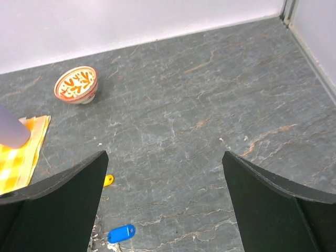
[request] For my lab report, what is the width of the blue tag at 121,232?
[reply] Best guess: 2.3 cm.
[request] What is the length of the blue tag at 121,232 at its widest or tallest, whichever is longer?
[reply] Somewhere around 5.0 cm.
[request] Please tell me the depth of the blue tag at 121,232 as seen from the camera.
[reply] That's 35.1 cm.
